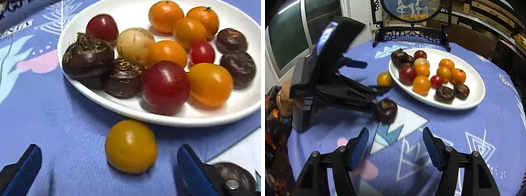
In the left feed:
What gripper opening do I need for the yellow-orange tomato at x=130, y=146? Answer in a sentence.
The yellow-orange tomato at x=130, y=146 is approximately 36 millimetres in width.
